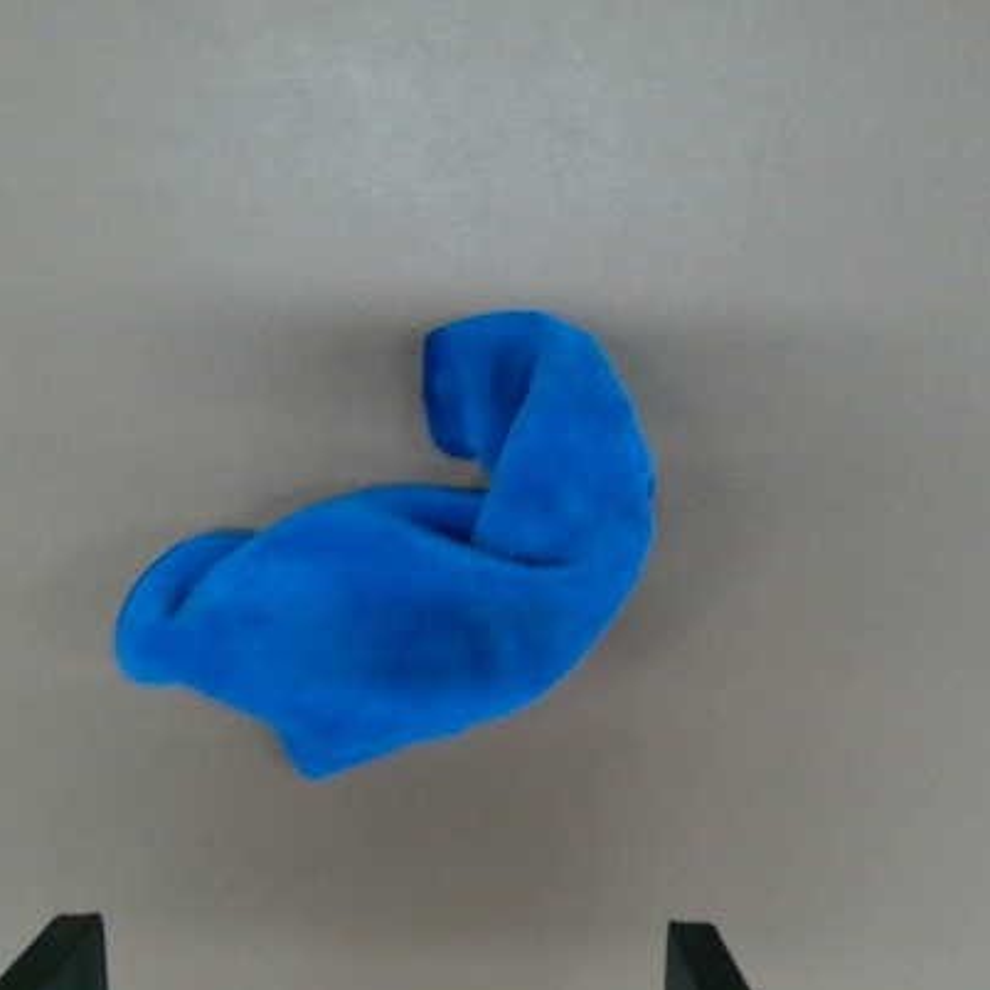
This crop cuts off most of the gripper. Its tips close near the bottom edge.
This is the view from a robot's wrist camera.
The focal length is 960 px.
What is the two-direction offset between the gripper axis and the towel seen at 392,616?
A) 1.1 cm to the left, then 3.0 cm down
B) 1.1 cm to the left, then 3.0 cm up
B
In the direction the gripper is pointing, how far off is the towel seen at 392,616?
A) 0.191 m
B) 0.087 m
A
